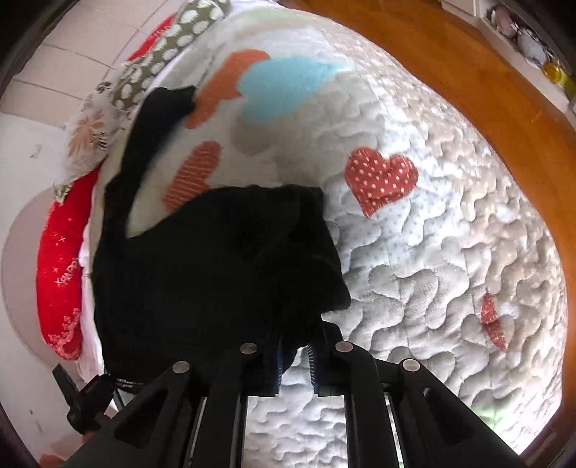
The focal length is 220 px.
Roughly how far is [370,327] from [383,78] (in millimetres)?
191

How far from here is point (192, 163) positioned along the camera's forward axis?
19.0cm

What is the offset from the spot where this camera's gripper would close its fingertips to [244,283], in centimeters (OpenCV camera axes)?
(-3.3, -1.3, 1.3)

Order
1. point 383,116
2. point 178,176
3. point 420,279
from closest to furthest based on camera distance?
1. point 420,279
2. point 383,116
3. point 178,176

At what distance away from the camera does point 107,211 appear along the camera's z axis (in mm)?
277

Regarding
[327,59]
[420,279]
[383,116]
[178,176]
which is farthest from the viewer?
[178,176]

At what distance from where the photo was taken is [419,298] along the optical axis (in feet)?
0.33

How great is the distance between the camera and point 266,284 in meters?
0.13

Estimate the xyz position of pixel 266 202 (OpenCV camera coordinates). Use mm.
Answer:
(-17, -30, 141)

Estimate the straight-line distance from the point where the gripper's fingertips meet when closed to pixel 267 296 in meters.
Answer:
0.02

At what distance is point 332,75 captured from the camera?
5.45 inches

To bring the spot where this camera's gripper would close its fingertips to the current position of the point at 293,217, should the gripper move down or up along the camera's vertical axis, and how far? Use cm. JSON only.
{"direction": "up", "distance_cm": 5.4}

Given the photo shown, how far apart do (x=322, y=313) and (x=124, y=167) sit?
333mm

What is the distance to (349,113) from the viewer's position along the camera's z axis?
0.13 m

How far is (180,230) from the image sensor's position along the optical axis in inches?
7.35

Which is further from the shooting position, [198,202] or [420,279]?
[198,202]

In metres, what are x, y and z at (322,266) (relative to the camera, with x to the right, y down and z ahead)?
(0.015, 0.010, 0.118)

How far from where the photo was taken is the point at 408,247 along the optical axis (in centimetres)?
10.8

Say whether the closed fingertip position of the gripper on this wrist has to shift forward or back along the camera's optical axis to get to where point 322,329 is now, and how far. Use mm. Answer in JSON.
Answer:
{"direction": "back", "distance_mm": 36}

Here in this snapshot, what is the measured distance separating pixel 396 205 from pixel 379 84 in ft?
0.35

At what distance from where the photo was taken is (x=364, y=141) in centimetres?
12.4

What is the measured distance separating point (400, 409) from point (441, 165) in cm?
13.3

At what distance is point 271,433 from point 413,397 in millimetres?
138

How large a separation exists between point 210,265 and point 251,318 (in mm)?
55

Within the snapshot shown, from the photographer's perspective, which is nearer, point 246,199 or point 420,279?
point 420,279

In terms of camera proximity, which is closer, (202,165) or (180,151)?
(202,165)

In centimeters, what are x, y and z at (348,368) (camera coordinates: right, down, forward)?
(2.0, 4.3, 6.9)
